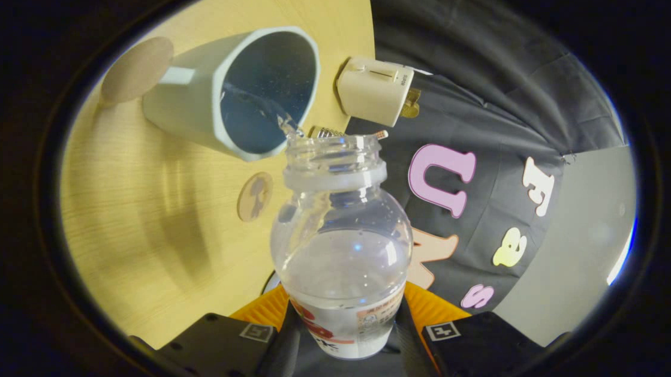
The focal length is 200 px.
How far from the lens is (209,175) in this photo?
164 millimetres

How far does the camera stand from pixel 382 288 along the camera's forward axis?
0.072m

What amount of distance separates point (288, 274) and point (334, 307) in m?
0.026

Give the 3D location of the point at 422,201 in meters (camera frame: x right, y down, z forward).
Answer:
(0.364, 0.060, 0.768)

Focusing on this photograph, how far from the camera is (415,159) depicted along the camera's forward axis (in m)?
0.778

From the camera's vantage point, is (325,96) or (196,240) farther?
(325,96)

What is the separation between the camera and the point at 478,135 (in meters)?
0.731

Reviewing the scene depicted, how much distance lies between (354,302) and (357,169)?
64 mm

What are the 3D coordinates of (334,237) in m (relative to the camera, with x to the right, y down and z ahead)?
(-0.001, 0.022, 0.075)

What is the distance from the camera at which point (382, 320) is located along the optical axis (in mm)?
80

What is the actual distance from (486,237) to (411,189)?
1.585 feet

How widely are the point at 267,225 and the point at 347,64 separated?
423mm

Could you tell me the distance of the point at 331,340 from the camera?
8.5 centimetres

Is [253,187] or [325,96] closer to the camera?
[253,187]

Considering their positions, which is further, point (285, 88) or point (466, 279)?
point (466, 279)

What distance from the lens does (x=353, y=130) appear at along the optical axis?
813mm

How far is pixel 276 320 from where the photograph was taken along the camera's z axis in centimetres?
8.0

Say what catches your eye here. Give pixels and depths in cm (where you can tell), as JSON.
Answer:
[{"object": "bottle", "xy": [342, 249], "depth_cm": 7.4}, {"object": "cup", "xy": [235, 92]}]
